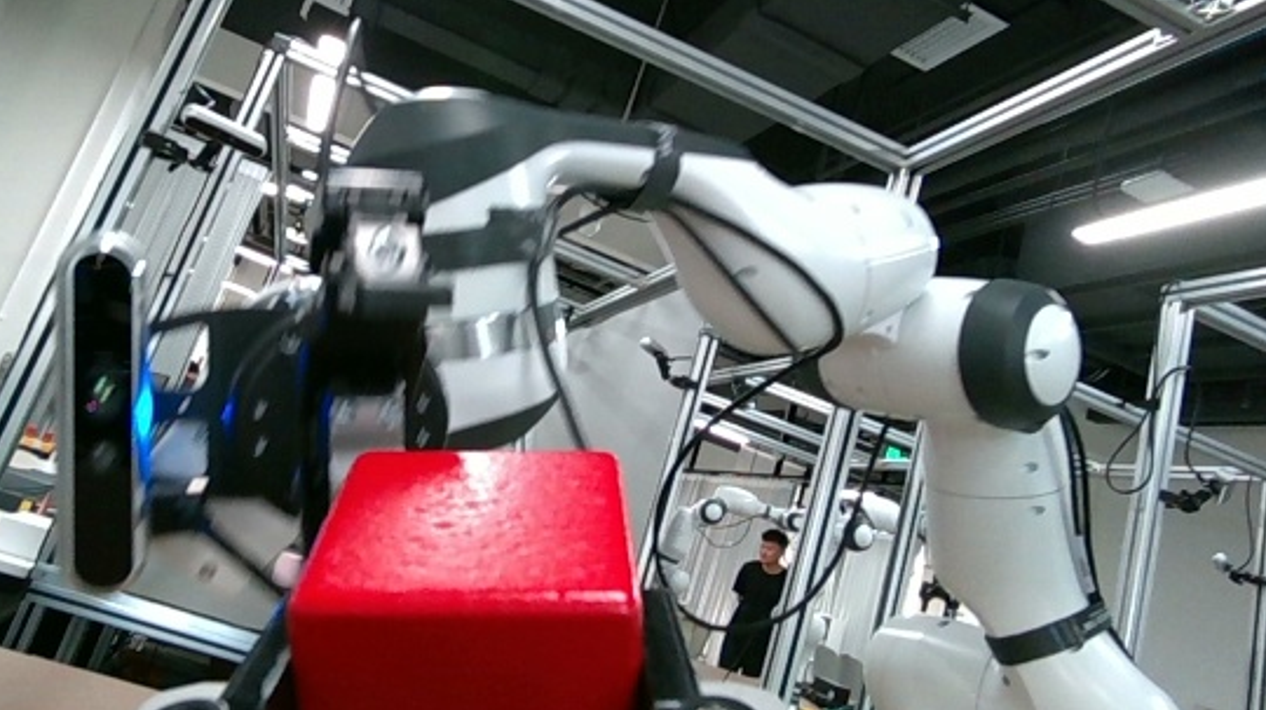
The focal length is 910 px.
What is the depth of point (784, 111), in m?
1.409
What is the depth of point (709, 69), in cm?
139.5
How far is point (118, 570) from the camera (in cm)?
19.1
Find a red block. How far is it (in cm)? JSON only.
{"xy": [465, 605], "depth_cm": 12.1}
